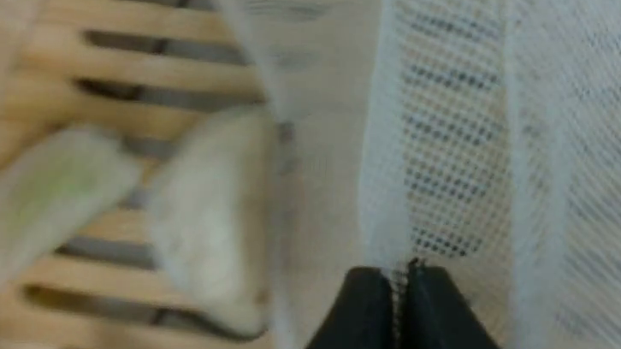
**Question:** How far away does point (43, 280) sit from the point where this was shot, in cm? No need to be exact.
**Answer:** Approx. 20 cm.

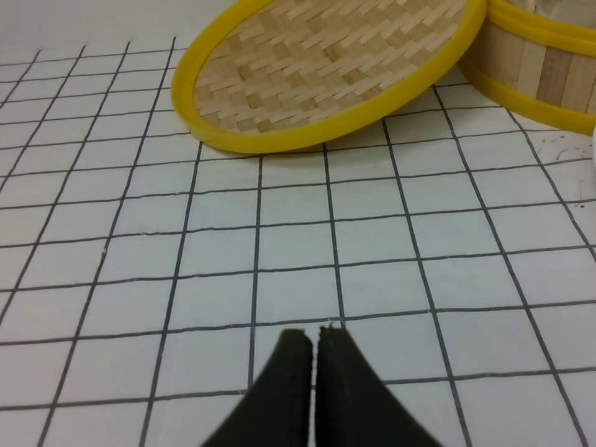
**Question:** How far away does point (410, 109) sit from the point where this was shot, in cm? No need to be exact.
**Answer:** Approx. 43 cm.

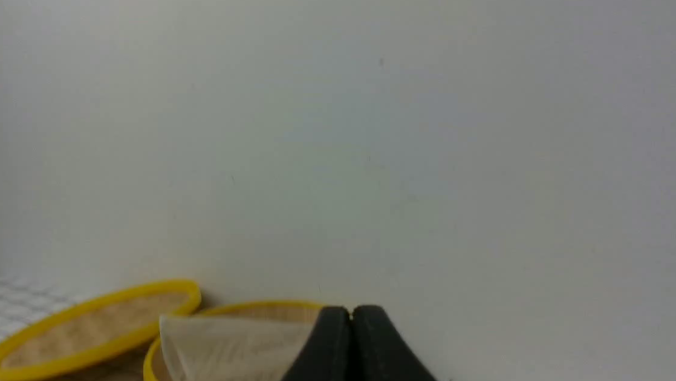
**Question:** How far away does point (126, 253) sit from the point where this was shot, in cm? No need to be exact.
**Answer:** Approx. 84 cm.

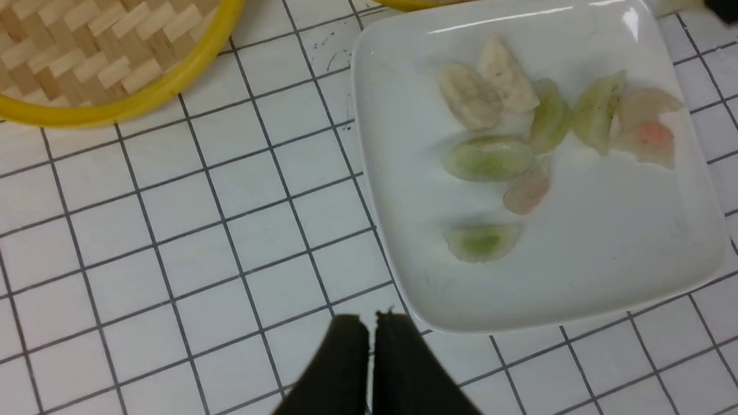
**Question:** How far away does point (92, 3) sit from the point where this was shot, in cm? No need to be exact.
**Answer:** Approx. 43 cm.

